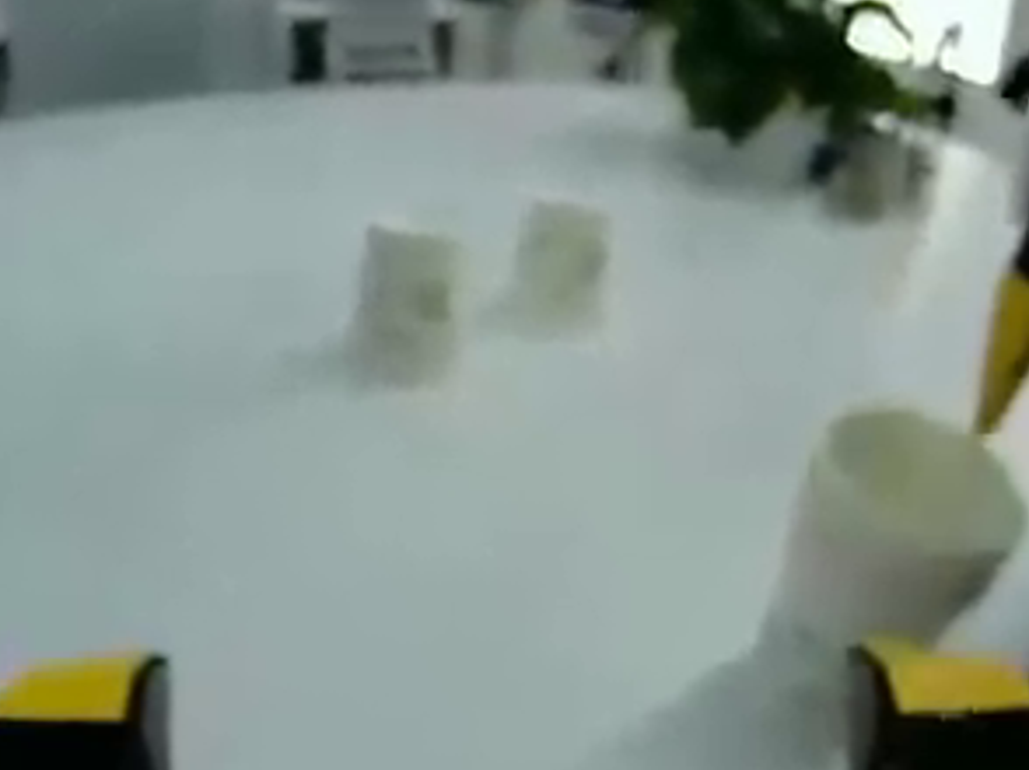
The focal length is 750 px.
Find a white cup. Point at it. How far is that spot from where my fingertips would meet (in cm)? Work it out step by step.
Where the fingertips would meet: at (475, 630), depth ≈ 12.4 cm
White cup: at (407, 278), depth ≈ 38.7 cm
Ahead = object depth − fingertip depth = 38.7 − 12.4 = 26.3 cm
Right of the fingertips ≈ -4.0 cm
Down from the fingertips ≈ -8.4 cm
Total distance = √(ahead² + right² + down²) = √(26.3² + (-4.0)² + (-8.4)²) = 27.9 cm
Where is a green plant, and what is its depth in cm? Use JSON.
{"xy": [757, 50], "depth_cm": 78.5}
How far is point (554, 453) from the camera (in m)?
0.368
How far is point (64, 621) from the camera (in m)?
0.235
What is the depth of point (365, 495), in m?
0.324
